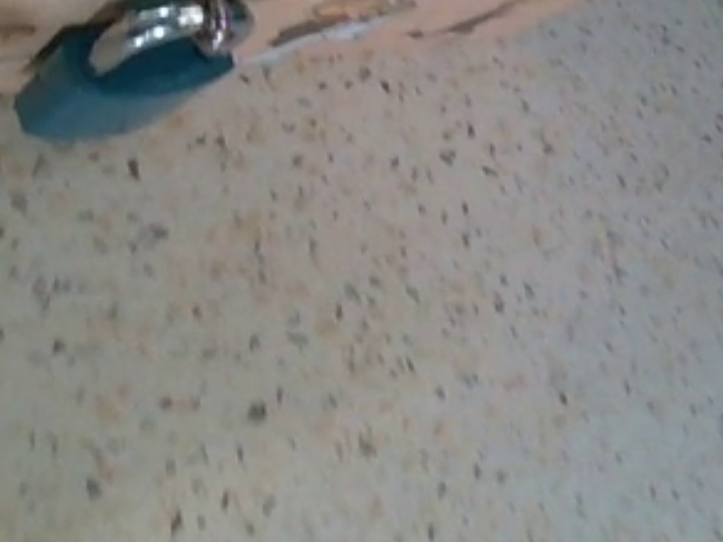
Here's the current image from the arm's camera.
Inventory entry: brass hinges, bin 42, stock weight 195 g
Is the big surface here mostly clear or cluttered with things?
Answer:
It is mostly clear.
From this vantage point, how far off is point (652, 412)?
Answer:
0.236 metres
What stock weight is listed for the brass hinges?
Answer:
195 g
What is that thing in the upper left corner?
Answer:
It looks like a small blue padlock with a shiny metal shackle.
Does point (719, 100) or point (246, 540) sit farther from the camera?
Answer:
point (719, 100)
Would you say the padlock near (127, 80) or point (701, 201) is farther from the camera?
Answer:
point (701, 201)
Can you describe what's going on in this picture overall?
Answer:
A pale surface dotted with brown, grey and tan flecks fills most of the view. Near the top left is a teal-blue object with a shiny curved metal part, resembling a padlock. Along the top edge runs a strip of something peach-coloured with darker markings.
Distance of point (246, 540) relative to the padlock near (127, 80)?
Answer:
0.085 metres
